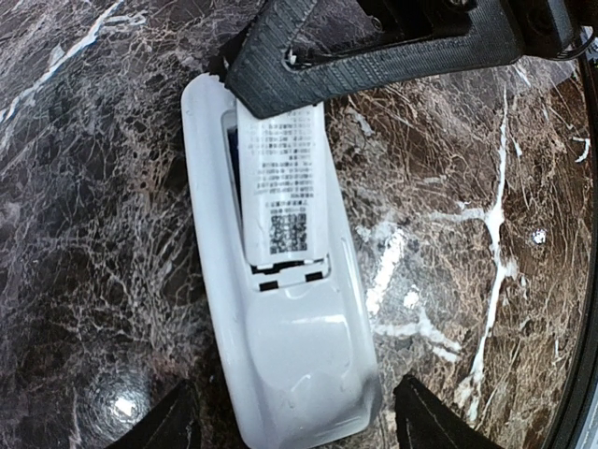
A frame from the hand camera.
[request] between the surface at (x=407, y=168) and the surface at (x=80, y=361) which is further from camera
[reply] The surface at (x=407, y=168).
[request] Work out how far the surface at (x=295, y=217) is from the camera's viewpoint. I need it in millimeters.
[reply] 91 millimetres.
[request] Could you estimate how far the surface at (x=406, y=175) is from the camera? I need it in millimeters.
[reply] 131 millimetres.
[request] What's the range from the camera to the surface at (x=470, y=340)? I need it in millimeters.
[reply] 123 millimetres.
[request] How far apart are the surface at (x=156, y=367) and the surface at (x=406, y=175) in real space, point to point? I need it in millimeters.
[reply] 123 millimetres.
[request] Tell me the distance from the viewpoint to the surface at (x=156, y=367). I need it in millimeters.
[reply] 95 millimetres.
[request] dist the surface at (x=295, y=217) to the surface at (x=76, y=210)? I need it in millimeters.
[reply] 80 millimetres.
